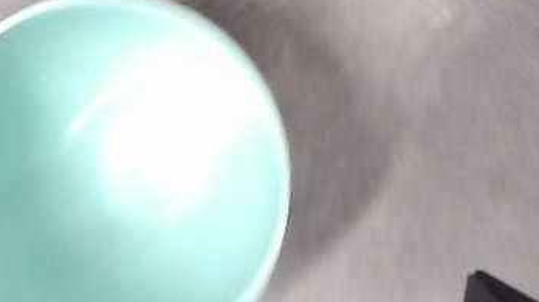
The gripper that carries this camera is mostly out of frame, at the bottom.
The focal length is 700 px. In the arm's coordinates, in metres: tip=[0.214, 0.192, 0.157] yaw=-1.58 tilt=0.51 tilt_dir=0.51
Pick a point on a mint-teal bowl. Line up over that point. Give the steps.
Mint-teal bowl: pixel (99, 177)
Spot straight below the gripper: (280, 253)
Error right in the picture ≈ -0.077 m
Error up in the picture ≈ 0.020 m
Picture right, in the arm's axes = (cos(yaw), sin(yaw)) = (cos(-1.58), sin(-1.58)) = (-0.009, -1.000)
Picture up, in the arm's axes = (-sin(yaw), cos(yaw)) = (1.000, -0.009)
Move = error right × picture right + error up × picture up = -0.077 × (-0.009, -1.000) + 0.020 × (1.000, -0.009) = (0.021, 0.077) m
New position = tip + move = (0.214, 0.192) + (0.021, 0.077) = (0.235, 0.269) m
Distance to move = √(0.021² + 0.077²) = 0.080 m
Already lined up (within 0.02 m)? 0.080 ≥ 0.02, so no
